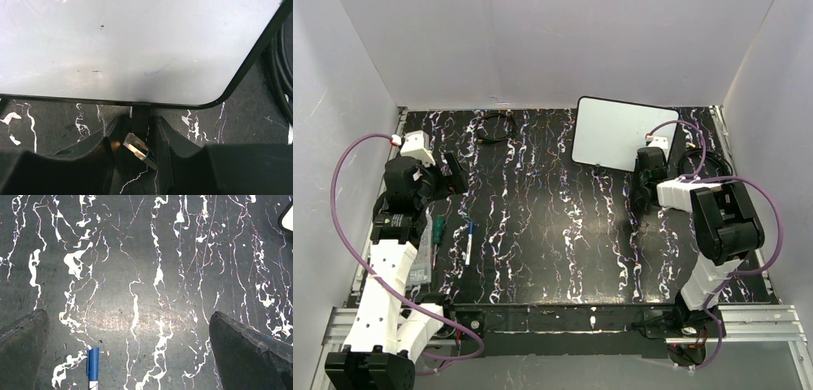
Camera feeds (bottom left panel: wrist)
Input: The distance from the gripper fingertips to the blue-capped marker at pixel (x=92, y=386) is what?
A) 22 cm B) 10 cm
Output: A)
